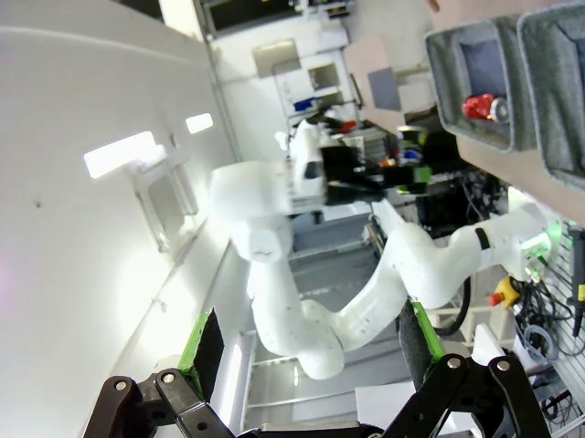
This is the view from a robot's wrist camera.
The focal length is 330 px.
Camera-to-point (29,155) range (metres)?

1.40

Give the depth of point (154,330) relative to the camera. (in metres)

2.19

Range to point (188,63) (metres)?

4.32

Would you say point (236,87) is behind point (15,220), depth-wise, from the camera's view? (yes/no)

yes

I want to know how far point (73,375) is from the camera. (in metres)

1.35

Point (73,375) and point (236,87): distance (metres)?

5.09

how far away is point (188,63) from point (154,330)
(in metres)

3.82

